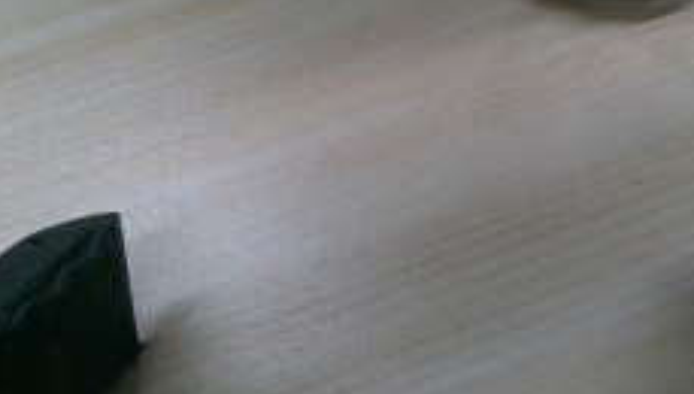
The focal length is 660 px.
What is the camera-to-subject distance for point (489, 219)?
0.376 feet

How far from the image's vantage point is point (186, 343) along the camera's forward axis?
108 mm

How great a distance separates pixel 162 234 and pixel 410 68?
2.20 inches

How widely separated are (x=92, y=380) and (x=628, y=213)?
0.294ft

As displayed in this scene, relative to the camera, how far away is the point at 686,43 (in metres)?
0.129

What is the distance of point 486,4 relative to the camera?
0.134 metres

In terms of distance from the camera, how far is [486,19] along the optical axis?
13.3cm

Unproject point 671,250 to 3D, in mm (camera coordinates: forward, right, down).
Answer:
(111, 57, 9)

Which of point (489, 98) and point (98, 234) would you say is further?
point (489, 98)

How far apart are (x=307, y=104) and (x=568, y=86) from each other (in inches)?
1.98

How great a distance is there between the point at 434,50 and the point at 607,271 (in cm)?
5.4

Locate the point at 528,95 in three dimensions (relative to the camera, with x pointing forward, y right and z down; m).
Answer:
(0.125, 0.035, -0.019)

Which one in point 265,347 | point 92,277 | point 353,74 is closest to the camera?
point 92,277

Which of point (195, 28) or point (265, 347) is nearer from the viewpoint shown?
point (265, 347)

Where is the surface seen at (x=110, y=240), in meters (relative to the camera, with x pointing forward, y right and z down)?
(0.085, -0.030, 0.006)

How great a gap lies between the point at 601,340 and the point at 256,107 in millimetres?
75

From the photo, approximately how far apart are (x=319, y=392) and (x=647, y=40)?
3.69 inches

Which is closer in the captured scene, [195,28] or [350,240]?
[350,240]

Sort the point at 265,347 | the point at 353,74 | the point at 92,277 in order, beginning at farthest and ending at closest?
the point at 353,74 > the point at 265,347 > the point at 92,277

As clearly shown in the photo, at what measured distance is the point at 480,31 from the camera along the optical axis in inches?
5.17

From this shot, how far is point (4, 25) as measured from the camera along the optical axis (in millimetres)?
137

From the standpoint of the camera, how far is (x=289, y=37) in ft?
0.434

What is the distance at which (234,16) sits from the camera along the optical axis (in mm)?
136
